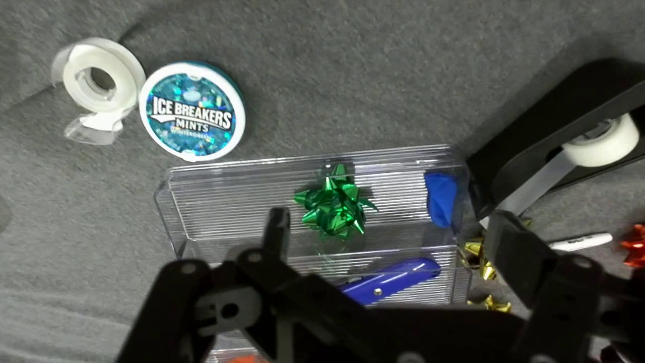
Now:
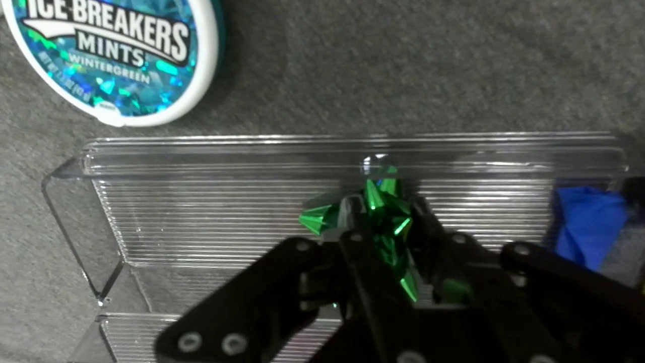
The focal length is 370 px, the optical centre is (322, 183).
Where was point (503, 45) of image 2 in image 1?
[383, 108]
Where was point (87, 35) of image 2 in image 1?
[181, 120]
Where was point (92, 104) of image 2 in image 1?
[181, 151]
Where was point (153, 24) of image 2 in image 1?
[214, 113]
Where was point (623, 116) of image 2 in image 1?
[450, 136]
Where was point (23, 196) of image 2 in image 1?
[126, 203]
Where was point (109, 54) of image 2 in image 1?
[191, 127]
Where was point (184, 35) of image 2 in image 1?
[229, 117]
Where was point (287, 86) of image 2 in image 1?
[278, 133]
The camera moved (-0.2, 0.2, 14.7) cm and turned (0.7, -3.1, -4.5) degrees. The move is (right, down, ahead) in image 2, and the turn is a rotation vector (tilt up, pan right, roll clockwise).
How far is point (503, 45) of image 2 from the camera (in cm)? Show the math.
Same point in image 1: (383, 108)
Lens distortion: small
Without the rotation = (383, 108) rotated by (-0.7, 3.1, 4.5) degrees = (409, 118)
Parallax in x = 409 - 503 = -94 px
Pixels from centre = 409 - 322 = 87 px
Depth = (focal length × move right - pixels from centre × move ahead) / parallax = (370 × (-0.2) - 87 × 14.7) / (-94) = (-74 - 1278.9) / (-94) = -1352.9 / (-94) = 14.4 cm
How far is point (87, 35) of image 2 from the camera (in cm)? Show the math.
Same point in image 1: (181, 120)
Lens distortion: small
Without the rotation = (181, 120) rotated by (-0.7, 3.1, 4.5) degrees = (209, 116)
Parallax in x = 209 - 87 = 122 px
Pixels from centre = 209 - 322 = -113 px
Depth = (focal length × move right - pixels from centre × move ahead) / parallax = (370 × (-0.2) - (-113) × 14.7) / 122 = (-74 - (-1661.1)) / 122 = 1587.1 / 122 = 13.0 cm
